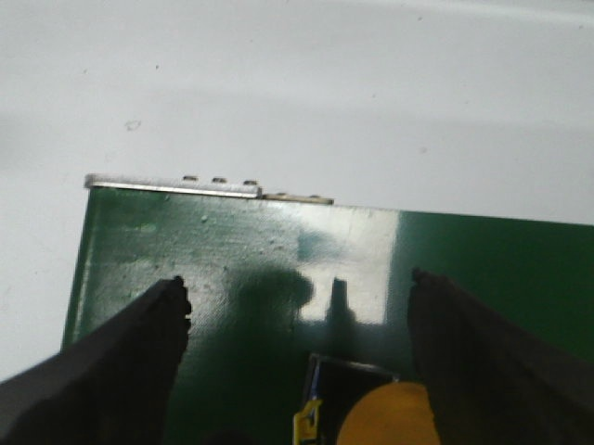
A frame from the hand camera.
Q1. Range to pixel (105, 163) (mm)? Reply in plain English.
A1. It's 276 mm away.

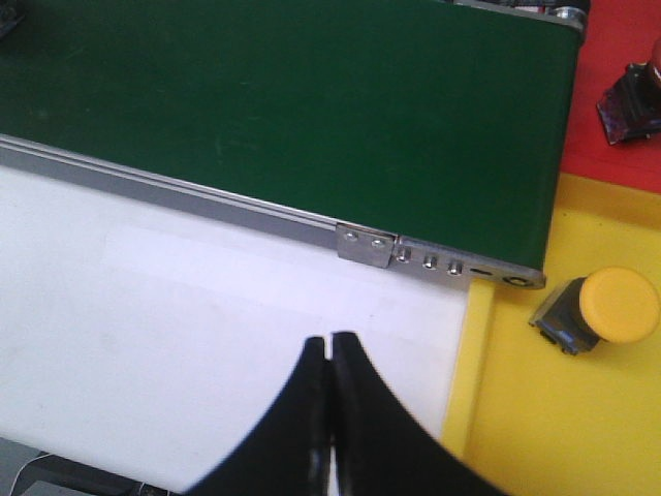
Q2. Range to pixel (525, 376) (mm)? Reply in plain English.
A2. It's 314 mm away.

